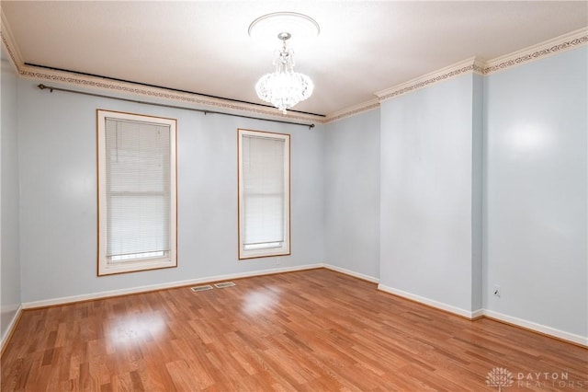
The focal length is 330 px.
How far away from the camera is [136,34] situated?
9.87 ft

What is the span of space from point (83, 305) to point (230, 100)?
133 inches

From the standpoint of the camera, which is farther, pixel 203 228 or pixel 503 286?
pixel 203 228

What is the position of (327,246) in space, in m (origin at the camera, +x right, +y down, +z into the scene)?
(0.62, 0.93, 6.13)

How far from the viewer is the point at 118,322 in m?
3.44

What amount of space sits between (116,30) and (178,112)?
6.07ft

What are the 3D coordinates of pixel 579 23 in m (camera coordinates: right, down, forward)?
(2.42, -1.46, 2.81)

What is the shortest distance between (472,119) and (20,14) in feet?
14.0

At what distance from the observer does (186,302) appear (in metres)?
4.09

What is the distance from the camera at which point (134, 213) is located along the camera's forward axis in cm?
447

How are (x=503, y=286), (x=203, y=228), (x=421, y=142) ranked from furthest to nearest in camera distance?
(x=203, y=228)
(x=421, y=142)
(x=503, y=286)

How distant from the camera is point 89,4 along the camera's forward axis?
8.29 feet

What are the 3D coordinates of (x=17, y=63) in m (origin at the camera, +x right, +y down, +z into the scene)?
(-2.97, -1.43, 3.55)

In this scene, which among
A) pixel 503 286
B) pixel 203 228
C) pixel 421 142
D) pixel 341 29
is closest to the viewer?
pixel 341 29

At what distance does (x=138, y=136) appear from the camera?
14.7 feet

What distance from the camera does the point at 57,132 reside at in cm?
396

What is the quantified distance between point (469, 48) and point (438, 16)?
2.70 feet

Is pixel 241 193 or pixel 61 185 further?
pixel 241 193

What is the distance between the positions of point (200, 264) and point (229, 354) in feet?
7.79

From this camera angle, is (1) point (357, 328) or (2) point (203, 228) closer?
(1) point (357, 328)

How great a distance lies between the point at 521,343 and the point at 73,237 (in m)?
4.92

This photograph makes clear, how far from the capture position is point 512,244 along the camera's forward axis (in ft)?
11.2

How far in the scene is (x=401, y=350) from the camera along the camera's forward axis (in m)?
2.83
